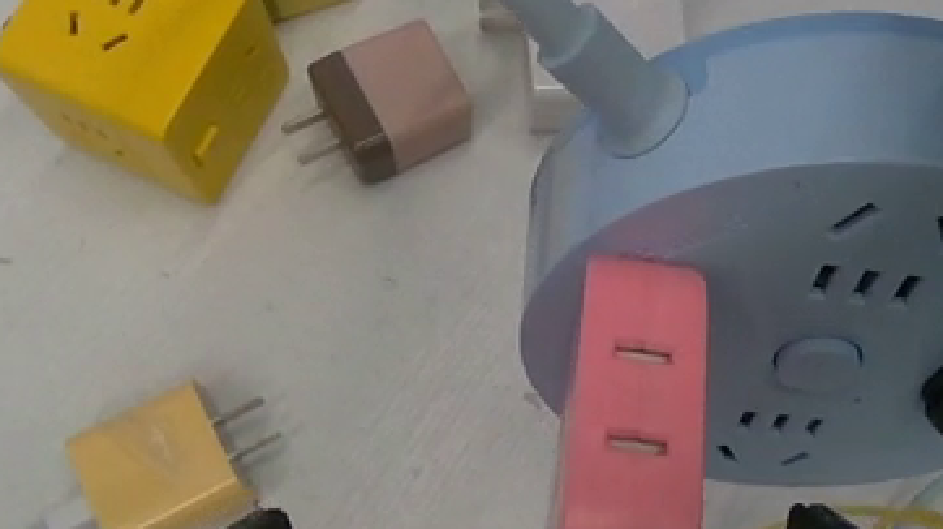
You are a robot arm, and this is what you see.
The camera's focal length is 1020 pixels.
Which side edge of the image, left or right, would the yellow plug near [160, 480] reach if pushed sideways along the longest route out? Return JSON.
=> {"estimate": "right"}
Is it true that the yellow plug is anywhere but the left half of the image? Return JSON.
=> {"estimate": "no"}
